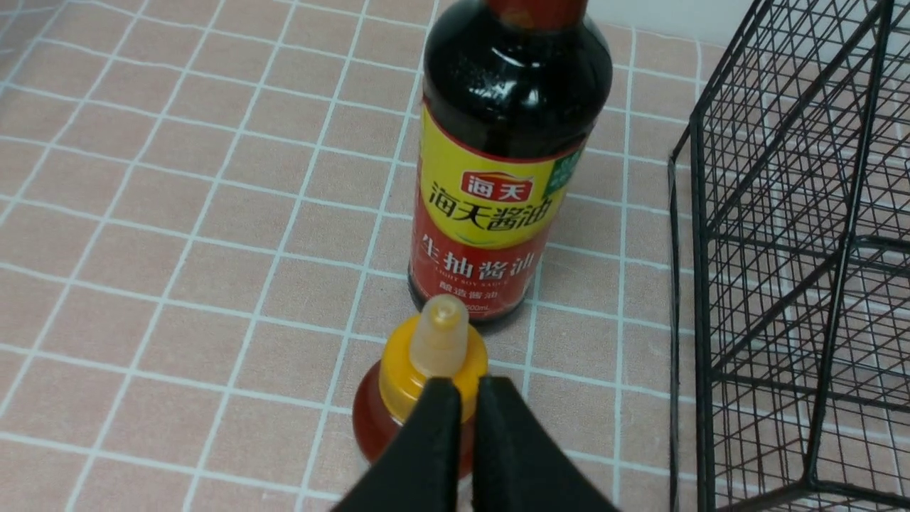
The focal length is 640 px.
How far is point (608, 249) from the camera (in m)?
0.374
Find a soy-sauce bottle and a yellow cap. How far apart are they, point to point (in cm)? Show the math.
Soy-sauce bottle: pixel (516, 55), depth ≈ 18.7 cm
Yellow cap: pixel (434, 345), depth ≈ 16.4 cm
Offset across the image ≈ 8.5 cm
Depth offset = 18.7 - 16.4 = 2.3 cm
Distance = sqrt(offset across the image^2 + depth offset^2) = sqrt(8.5^2 + 2.3^2) = 8.8 cm
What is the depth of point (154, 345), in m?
0.314
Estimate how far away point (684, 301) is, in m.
0.361
